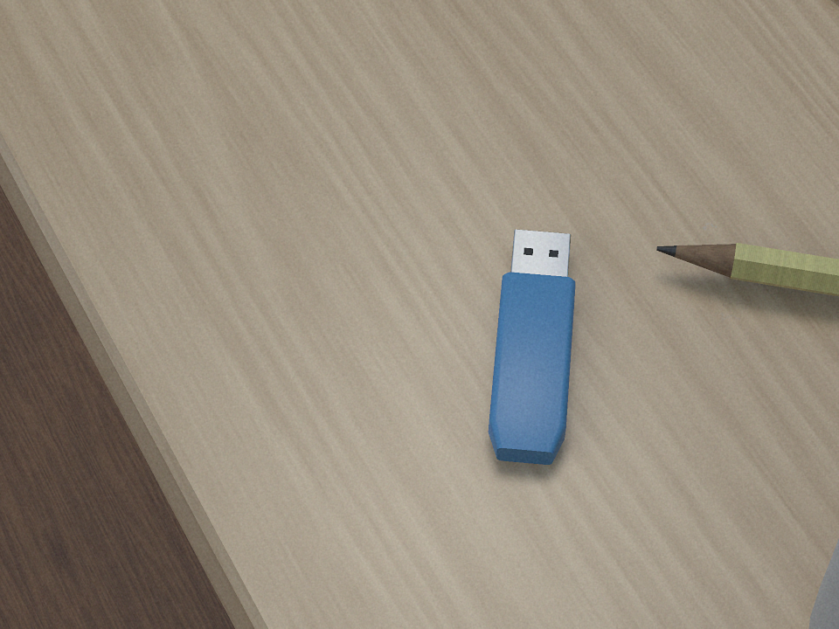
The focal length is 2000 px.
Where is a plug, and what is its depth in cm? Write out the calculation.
Location: (533, 350)
Edge pixels: (497, 344), (571, 350)
Size in the image = √((571 − 497)² + (350 − 344)²) = 74 px
Physical size ≈ 1.5 cm
Distance = focal length × physical size ÷ size in the image = 2000 × 1.5 ÷ 74 = 40.5 cm
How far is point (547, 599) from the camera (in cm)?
38.0
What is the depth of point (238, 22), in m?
0.461
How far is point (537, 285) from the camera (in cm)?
41.2
